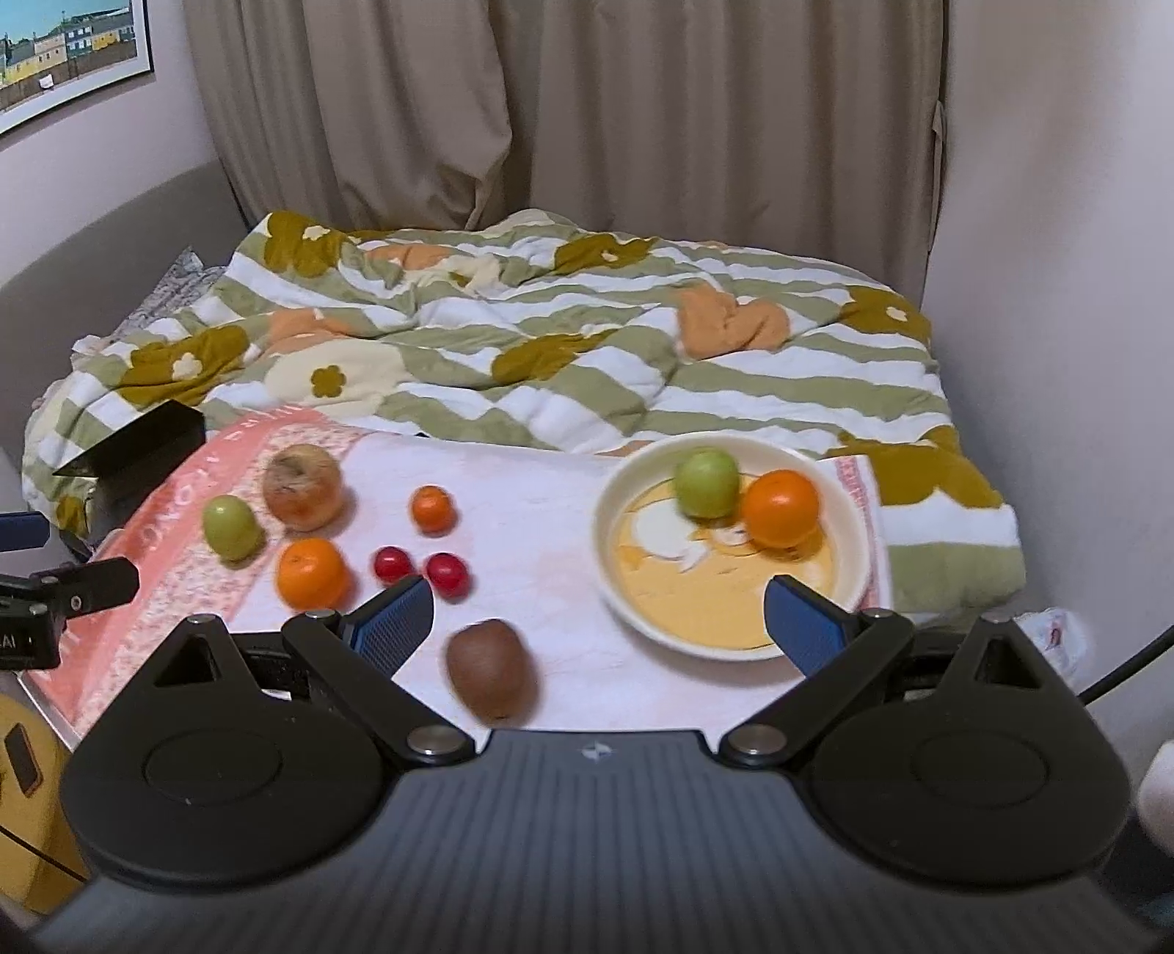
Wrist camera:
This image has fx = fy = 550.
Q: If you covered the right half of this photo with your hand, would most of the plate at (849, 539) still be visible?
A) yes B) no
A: B)
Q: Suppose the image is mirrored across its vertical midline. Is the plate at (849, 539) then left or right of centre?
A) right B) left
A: B)
